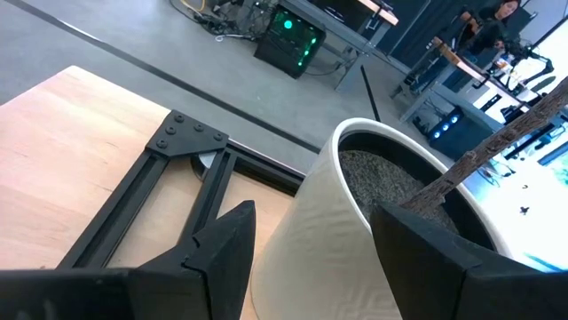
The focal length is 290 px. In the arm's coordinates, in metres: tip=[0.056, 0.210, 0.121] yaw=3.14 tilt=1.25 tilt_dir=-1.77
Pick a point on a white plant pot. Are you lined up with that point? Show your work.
White plant pot: at (324, 236)
Spot straight below the gripper: below the image
Offset right in the image ≈ 0.022 m
Offset up in the image ≈ 0.010 m
Image right, in the arm's axes = (cos(yaw), sin(yaw)) = (cos(3.14), sin(3.14)) = (-1.000, 0.002)
Image up, in the arm's axes = (-sin(yaw), cos(yaw)) = (-0.002, -1.000)
Move = offset right × image right + offset up × image up = 0.022 × (-1.000, 0.002) + 0.010 × (-0.002, -1.000) = (-0.022, -0.010) m
New position = tip + move = (0.056, 0.210) + (-0.022, -0.010) = (0.034, 0.200) m
Distance to move = √((-0.022)² + (-0.010)²) = 0.024 m
Lined up (within 0.02 m)? 0.024 ≥ 0.02, so no
